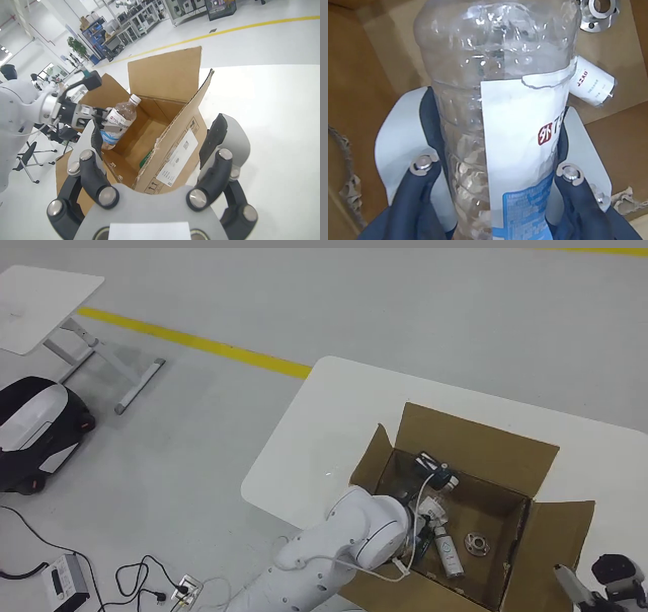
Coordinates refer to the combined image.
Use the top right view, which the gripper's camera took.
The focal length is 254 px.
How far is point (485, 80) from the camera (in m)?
0.09
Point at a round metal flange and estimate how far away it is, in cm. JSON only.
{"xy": [595, 6], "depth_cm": 27.0}
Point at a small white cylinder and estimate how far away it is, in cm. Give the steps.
Position in the image: (593, 86)
Edge pixels: (581, 99), (599, 67)
Apparent size = sqrt((599 - 581)^2 + (99 - 67)^2) = 37 px
Physical size ≈ 3.7 cm
Distance from the camera = focal length * physical size / apparent size = 254 * 3.7 / 37 = 25.4 cm
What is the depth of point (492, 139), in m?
0.09
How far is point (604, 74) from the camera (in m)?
0.26
